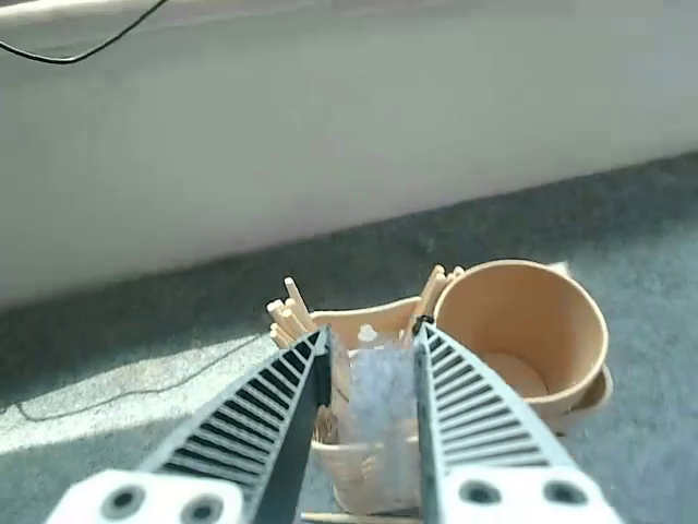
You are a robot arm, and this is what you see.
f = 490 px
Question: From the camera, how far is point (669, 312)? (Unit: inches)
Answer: It's about 16.6 inches away.

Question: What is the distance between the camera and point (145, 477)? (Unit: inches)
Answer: 3.0 inches from the camera.

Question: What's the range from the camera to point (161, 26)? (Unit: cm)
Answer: The depth is 29.8 centimetres.

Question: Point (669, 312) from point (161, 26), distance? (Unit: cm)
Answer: About 44.6 centimetres apart.

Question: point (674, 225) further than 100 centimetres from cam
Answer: Nope

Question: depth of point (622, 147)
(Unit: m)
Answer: 0.515 metres.

